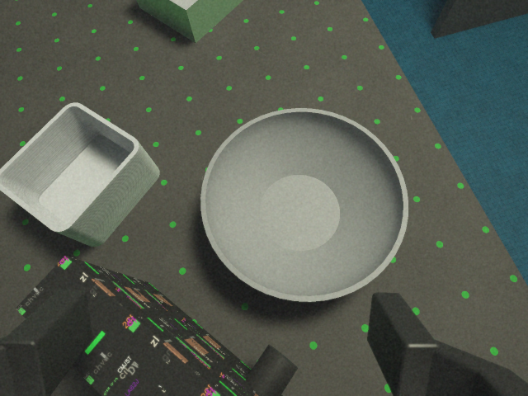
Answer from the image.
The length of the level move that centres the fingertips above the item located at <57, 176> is 8 inches.
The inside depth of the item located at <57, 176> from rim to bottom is 2 inches.
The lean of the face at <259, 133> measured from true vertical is 33 degrees.
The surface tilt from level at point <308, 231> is 0 degrees.
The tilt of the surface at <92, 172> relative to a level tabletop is 0 degrees.
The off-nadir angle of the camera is 21 degrees.
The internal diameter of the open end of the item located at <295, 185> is 6 inches.
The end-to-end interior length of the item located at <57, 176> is 4 inches.
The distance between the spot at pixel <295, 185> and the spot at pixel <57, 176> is 10 inches.
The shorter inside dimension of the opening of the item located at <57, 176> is 3 inches.
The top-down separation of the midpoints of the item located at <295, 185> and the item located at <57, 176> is 8 inches.
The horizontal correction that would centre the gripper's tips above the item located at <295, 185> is 4 inches.
